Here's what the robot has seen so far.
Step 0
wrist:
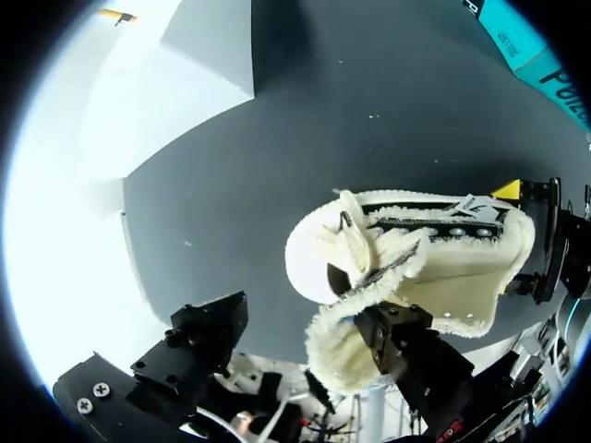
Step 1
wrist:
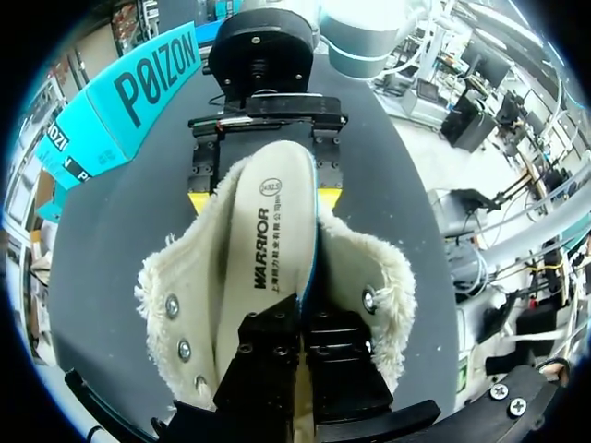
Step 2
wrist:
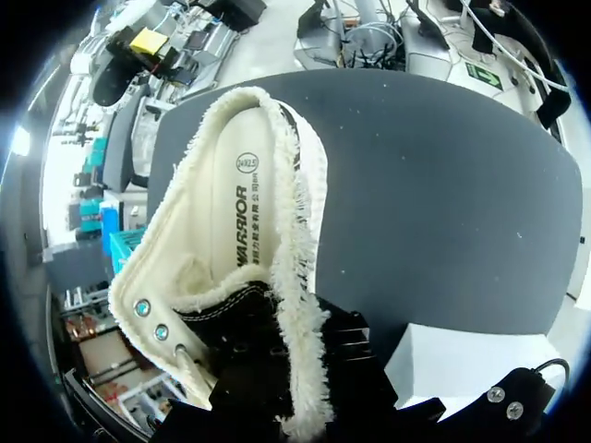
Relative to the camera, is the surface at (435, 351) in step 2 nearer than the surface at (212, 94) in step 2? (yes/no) yes
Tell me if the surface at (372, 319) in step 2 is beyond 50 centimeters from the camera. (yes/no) no
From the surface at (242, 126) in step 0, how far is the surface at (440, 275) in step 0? Straight line: 27 centimeters.
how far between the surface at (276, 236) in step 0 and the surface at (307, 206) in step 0 5 centimeters
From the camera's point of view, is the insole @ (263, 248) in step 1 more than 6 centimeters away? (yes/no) yes
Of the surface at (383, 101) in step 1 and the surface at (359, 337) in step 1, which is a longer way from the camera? The more distant is the surface at (383, 101) in step 1.
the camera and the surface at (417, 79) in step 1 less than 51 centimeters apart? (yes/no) no
